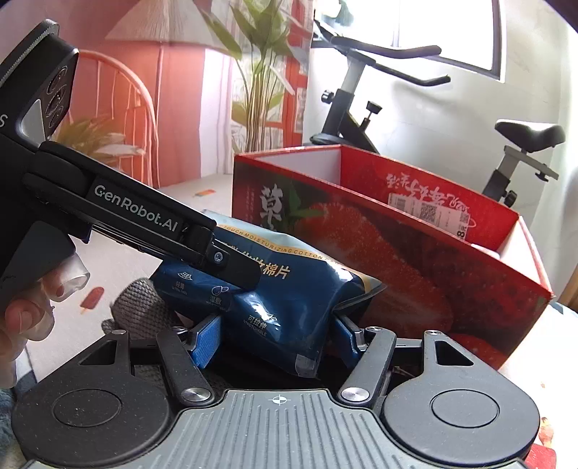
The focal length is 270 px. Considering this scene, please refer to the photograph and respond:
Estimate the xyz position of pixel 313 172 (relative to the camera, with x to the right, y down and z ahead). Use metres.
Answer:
(0.050, -0.112, 0.368)

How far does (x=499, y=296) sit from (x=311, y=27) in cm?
87.3

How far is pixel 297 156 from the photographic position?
0.335 m

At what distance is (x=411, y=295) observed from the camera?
0.178 m

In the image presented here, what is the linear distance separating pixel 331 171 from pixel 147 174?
14.21 inches

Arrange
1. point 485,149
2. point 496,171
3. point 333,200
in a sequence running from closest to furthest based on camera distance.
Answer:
point 333,200 → point 496,171 → point 485,149

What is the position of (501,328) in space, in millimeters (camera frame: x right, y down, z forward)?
(154, 53, 132)

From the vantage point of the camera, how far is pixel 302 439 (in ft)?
0.153

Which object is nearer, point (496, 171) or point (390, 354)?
point (390, 354)

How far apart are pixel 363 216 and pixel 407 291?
0.064 meters

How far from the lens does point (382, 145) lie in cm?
104.2

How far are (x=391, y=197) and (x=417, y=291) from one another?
0.242 metres

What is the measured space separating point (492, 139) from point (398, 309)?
3.343ft

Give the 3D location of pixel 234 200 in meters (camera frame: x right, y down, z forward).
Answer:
(-0.046, -0.055, 0.284)

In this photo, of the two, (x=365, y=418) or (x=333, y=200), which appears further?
(x=333, y=200)

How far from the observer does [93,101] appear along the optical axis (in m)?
0.324

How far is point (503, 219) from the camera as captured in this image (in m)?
0.266

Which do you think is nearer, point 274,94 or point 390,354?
point 390,354

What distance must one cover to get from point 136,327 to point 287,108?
0.731 meters

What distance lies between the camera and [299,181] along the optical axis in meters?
0.216

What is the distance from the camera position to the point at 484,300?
13.8 centimetres

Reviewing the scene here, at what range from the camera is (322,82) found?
3.517 feet

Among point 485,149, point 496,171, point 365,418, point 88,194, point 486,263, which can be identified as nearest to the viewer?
point 365,418
